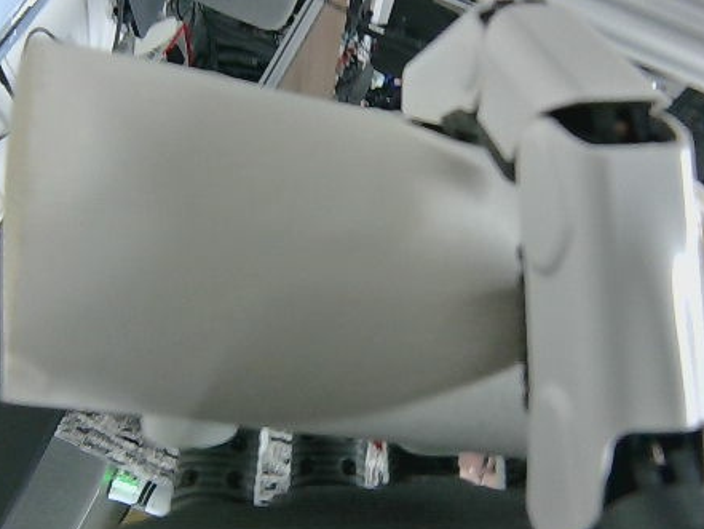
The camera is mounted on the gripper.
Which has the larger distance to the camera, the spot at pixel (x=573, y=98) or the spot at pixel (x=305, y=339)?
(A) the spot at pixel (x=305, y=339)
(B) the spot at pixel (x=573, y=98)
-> A
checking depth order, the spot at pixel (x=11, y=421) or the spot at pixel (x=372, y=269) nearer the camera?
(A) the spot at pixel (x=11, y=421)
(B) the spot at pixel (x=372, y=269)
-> B
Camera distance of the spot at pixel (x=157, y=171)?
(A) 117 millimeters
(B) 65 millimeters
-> A
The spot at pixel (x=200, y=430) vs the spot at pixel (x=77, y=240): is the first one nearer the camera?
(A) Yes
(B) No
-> B
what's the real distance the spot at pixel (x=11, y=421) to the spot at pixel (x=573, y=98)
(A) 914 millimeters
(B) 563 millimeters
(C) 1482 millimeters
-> B
